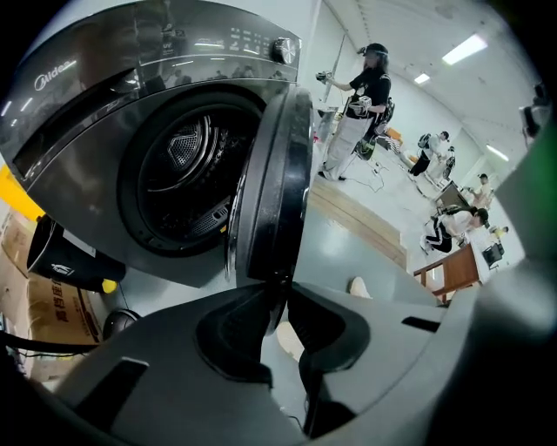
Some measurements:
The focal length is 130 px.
(1) The surface at (x=385, y=159) further away than the surface at (x=327, y=161)?
Solution: yes
(2) What's the distance to the surface at (x=280, y=300) from the camera position? Use a full sentence.
Solution: From where the picture was taken, the surface at (x=280, y=300) is about 9.5 cm away.
(3) Distance of the surface at (x=359, y=191) from the lens? Use a full sentence.
Solution: The camera is separated from the surface at (x=359, y=191) by 167.0 cm.
(4) Is the surface at (x=255, y=106) less than 40 cm away from where the picture was taken?
Solution: yes
